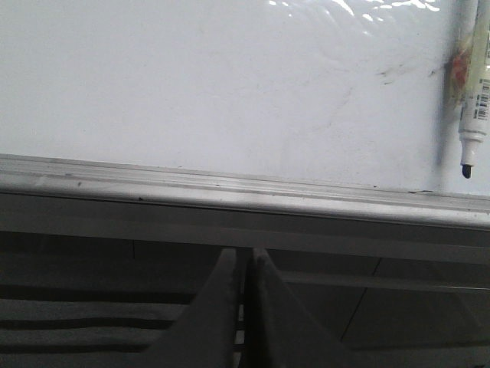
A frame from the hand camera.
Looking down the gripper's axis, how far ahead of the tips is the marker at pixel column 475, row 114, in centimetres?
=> 11.8 centimetres
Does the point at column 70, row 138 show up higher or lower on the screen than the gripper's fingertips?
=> higher
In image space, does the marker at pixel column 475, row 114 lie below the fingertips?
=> nope
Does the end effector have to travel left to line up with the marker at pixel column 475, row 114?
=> nope
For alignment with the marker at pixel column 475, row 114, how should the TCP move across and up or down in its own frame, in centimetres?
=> right: 13.5 centimetres, up: 2.4 centimetres
